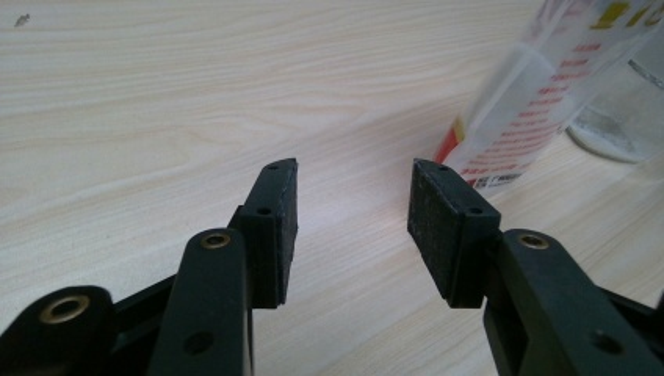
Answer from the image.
Q1. Does point (x=306, y=315) fall at a range of less than 30 centimetres from the camera?
A1. yes

Q2. how much farther is point (x=472, y=71) compared to point (x=257, y=234)
In cm, please.
A2. by 24 centimetres

Q3. Tell me the distance between point (x=257, y=234) and point (x=306, y=315). In cm, please.
A3. Around 9 centimetres.

Q4. Determine the additional camera distance of point (x=517, y=171) over point (x=454, y=127). In cm, please.
A4. Approximately 4 centimetres.

Q5. Checking: how far is point (x=412, y=279) from my camera right now in cm?
A5. It's about 18 centimetres away.

Q6. Estimate the true distance between point (x=454, y=127) and point (x=412, y=279). In cm, please.
A6. That's roughly 8 centimetres.

Q7. Could you estimate how far point (x=196, y=28) is from the camera in cm?
A7. About 26 centimetres.

